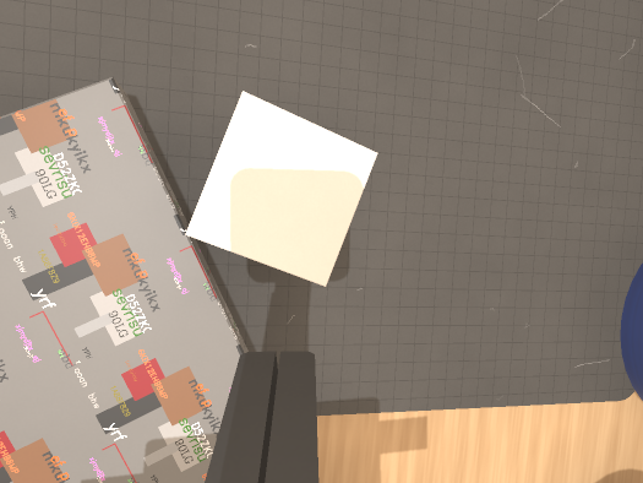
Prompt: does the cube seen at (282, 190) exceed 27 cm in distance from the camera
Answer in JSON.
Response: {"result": false}

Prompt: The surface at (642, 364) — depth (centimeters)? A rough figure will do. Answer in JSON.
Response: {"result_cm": 23}

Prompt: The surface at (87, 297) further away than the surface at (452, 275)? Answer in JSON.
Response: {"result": false}

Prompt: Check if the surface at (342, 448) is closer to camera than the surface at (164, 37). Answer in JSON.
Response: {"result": false}

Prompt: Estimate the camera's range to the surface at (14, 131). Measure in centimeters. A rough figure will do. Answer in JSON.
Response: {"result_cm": 15}

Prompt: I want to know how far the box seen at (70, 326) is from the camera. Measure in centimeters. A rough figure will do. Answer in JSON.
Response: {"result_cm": 16}

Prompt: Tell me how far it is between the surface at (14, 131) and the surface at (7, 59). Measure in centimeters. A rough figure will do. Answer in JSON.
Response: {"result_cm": 4}

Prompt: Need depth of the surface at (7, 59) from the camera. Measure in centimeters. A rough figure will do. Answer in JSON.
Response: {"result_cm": 17}

